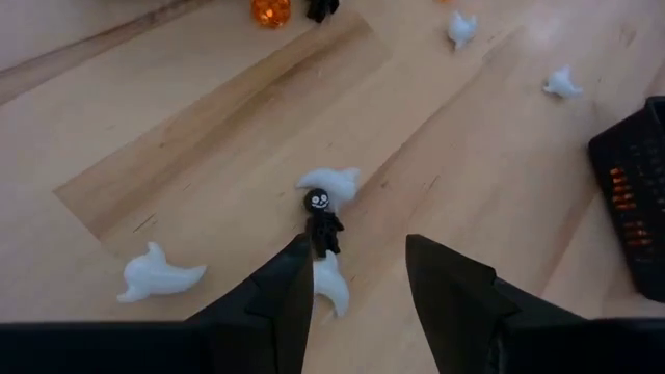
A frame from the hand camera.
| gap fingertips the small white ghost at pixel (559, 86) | 264 millimeters |
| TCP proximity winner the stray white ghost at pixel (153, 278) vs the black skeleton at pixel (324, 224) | The black skeleton |
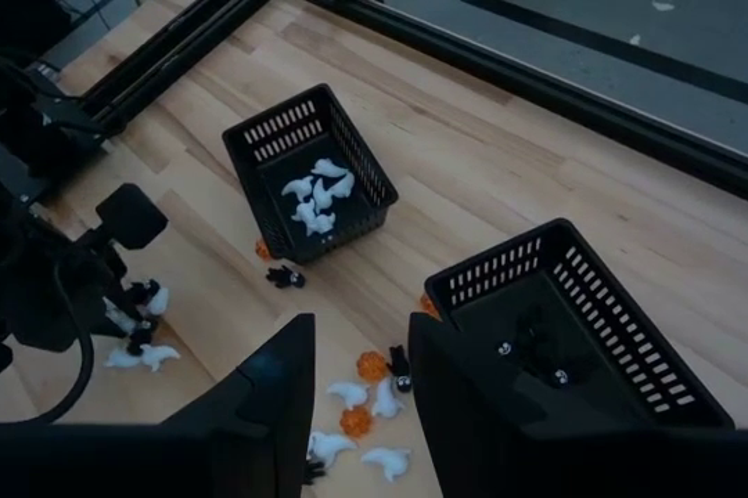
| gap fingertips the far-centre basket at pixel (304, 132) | 381 millimeters |
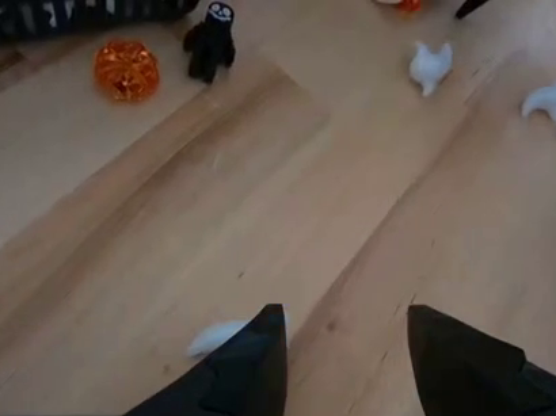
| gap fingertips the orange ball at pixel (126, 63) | 132 millimeters |
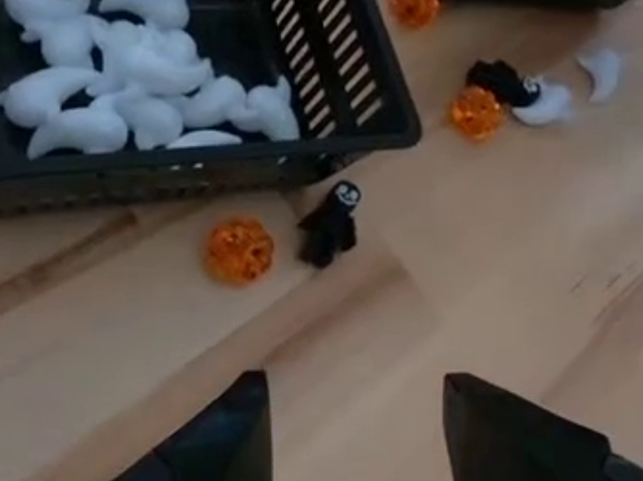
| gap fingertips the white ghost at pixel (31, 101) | 156 millimeters |
